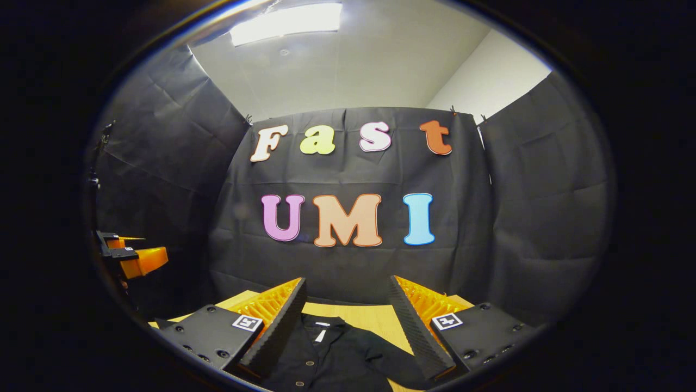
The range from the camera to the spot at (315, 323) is 56.2 cm.
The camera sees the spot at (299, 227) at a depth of 92.9 cm.
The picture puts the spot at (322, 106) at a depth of 221.5 cm.
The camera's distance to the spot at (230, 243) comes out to 96.2 cm.
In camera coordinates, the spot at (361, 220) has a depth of 89.1 cm.
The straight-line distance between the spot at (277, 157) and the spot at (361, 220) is 70.6 cm.
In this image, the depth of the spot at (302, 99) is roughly 202.8 cm.
